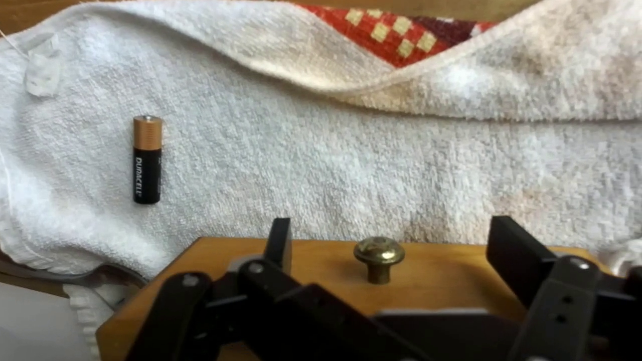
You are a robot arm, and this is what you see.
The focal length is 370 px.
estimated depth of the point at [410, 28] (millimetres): 160
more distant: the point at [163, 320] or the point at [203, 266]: point at [203, 266]
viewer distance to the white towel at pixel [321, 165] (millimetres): 190
